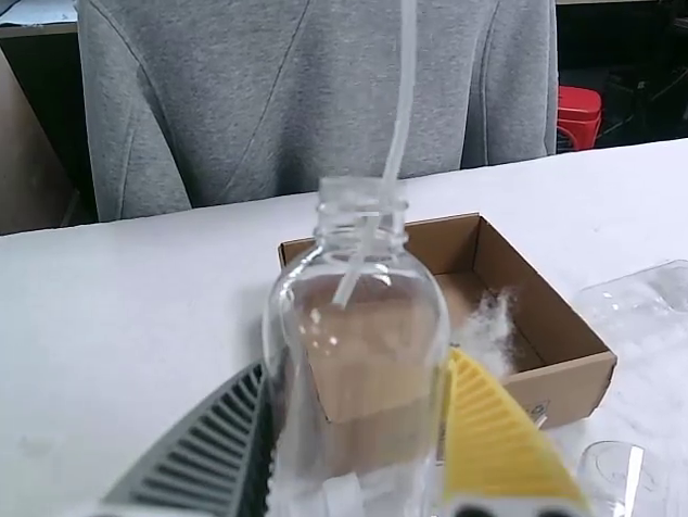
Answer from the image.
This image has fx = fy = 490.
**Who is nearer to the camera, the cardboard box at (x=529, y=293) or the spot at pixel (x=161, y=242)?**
The cardboard box at (x=529, y=293)

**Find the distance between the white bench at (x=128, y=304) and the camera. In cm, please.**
39.2cm

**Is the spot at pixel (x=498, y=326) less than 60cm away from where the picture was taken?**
Yes

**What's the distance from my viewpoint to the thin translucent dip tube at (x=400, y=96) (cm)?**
49.5cm

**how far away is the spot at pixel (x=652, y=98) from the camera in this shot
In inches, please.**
81.2in

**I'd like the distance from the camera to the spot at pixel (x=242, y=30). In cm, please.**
44.1cm

